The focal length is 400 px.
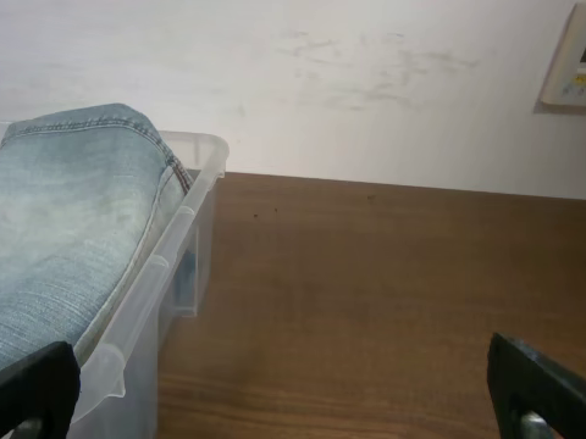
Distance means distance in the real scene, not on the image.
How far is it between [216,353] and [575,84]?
1.879 feet

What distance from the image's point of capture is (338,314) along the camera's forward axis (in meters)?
0.367

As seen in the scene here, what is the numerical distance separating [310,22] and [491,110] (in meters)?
0.282

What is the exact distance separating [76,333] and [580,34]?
25.23 inches

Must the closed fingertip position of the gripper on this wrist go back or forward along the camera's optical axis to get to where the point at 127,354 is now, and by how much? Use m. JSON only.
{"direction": "forward", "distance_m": 0.046}

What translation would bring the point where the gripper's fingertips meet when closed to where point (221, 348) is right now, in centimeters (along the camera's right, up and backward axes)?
(-5.1, -7.0, -22.2)

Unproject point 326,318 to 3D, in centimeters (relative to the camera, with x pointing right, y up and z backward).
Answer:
(2.9, -8.9, -35.9)

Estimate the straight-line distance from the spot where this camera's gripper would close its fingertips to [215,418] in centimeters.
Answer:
20.2

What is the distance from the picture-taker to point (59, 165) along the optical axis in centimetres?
26.4

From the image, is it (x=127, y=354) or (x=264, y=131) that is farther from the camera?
(x=264, y=131)

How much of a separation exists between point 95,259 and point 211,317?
15.5cm

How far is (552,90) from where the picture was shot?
55.5cm

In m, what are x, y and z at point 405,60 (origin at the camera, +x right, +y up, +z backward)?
(0.152, 0.215, -0.544)

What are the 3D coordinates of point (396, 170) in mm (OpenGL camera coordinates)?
(158, 76, -622)

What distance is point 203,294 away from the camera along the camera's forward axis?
1.210ft

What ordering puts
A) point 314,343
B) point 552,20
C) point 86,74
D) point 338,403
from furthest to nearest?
1. point 86,74
2. point 552,20
3. point 314,343
4. point 338,403

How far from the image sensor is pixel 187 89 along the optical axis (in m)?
0.566

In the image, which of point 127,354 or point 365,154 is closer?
point 127,354

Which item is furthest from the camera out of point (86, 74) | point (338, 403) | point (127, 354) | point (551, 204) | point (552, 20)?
point (551, 204)

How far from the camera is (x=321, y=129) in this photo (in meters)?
0.592

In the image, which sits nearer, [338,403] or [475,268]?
[338,403]

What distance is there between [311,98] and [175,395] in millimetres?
435

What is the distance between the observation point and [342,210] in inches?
21.46

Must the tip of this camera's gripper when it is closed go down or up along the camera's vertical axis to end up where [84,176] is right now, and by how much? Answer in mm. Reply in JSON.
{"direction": "up", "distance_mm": 64}

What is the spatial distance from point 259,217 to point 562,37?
0.451 metres

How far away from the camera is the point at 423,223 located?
1.736 feet

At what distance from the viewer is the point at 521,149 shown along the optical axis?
1.976 feet
